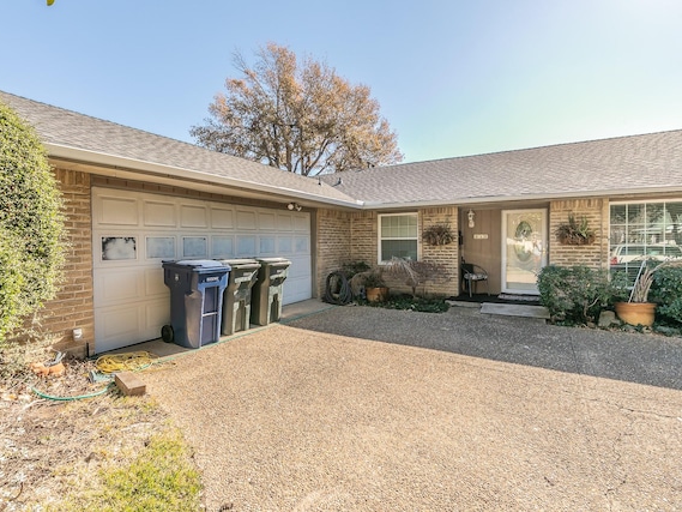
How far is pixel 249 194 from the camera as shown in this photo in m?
6.66

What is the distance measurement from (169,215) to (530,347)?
598 cm

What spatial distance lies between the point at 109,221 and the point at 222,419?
3.43 metres

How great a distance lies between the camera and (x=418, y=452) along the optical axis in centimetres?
266

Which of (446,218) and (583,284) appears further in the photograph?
(446,218)

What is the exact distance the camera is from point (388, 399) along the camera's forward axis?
11.7 ft

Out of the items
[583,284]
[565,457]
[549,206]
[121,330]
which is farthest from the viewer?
[549,206]

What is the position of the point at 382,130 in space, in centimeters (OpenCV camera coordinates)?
(274, -827, 2317)

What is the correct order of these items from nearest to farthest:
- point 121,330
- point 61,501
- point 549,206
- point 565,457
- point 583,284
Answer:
point 61,501 < point 565,457 < point 121,330 < point 583,284 < point 549,206

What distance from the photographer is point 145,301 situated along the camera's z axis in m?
5.42

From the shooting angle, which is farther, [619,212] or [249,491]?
[619,212]

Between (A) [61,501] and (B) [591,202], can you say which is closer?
(A) [61,501]

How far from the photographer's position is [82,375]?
3950 mm

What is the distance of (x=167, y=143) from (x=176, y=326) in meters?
3.70

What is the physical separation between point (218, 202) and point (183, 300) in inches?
85.4

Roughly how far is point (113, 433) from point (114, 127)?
17.7 ft

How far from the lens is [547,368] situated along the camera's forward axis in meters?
4.41

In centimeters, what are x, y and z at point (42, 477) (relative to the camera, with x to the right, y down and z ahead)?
(-186, 138, 217)

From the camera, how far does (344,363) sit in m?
4.63

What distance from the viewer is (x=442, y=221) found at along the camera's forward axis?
9.09 m

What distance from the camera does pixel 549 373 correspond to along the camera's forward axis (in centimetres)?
425

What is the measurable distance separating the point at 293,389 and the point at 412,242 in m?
6.53

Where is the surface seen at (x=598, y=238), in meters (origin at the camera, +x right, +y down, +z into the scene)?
(5.34, -0.38, 7.38)
